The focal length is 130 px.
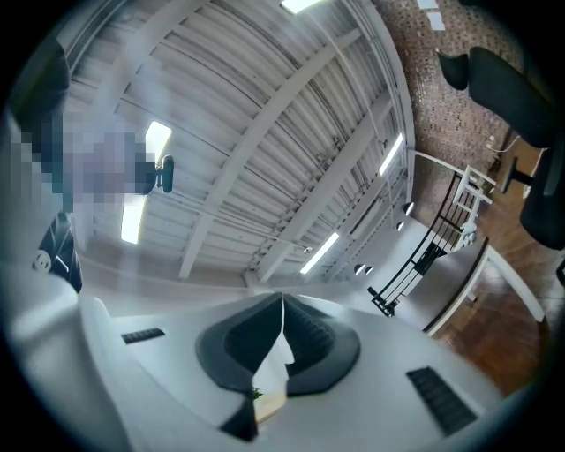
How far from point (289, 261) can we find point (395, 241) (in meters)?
5.86

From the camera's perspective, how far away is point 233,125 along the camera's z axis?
4.511 feet

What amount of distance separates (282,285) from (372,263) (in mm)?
5217

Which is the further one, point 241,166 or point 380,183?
point 380,183

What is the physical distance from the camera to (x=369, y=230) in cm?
484.4

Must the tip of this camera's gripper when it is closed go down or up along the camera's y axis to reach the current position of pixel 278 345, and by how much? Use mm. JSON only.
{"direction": "down", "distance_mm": 1947}

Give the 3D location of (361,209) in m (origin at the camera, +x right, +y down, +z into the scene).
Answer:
(2.309, -0.384, 3.595)

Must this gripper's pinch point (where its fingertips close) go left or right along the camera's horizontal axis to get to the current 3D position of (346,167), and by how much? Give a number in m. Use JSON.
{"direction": "right", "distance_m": 1.165}

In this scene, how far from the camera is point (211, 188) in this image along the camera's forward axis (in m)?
1.67

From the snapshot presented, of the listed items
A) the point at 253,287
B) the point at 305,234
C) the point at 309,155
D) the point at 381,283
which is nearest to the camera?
the point at 309,155

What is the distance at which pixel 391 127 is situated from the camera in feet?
8.14

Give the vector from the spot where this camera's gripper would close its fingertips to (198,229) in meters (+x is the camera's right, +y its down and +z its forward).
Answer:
(-1.121, 0.033, 1.460)

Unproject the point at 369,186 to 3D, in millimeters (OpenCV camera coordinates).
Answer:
(2609, -1094, 3552)

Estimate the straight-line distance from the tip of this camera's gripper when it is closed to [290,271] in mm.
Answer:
4147

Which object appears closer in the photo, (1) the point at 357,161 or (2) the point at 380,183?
(1) the point at 357,161

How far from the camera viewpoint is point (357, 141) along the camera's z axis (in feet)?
7.01

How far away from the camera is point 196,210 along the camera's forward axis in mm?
1328

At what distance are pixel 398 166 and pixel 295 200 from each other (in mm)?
4137

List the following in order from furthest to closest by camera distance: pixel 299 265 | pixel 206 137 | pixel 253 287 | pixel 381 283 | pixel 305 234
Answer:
pixel 381 283
pixel 299 265
pixel 305 234
pixel 253 287
pixel 206 137

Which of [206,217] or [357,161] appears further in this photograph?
[357,161]

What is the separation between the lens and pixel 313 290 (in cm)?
417.8

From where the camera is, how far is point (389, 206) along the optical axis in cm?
443.7

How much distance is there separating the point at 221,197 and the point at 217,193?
0.205 feet

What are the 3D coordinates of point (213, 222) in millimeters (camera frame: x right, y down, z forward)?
(-1120, -9, 1954)

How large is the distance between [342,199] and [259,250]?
241.0cm

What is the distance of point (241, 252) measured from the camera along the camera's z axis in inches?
101.59

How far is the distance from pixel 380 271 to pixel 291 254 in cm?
541.1
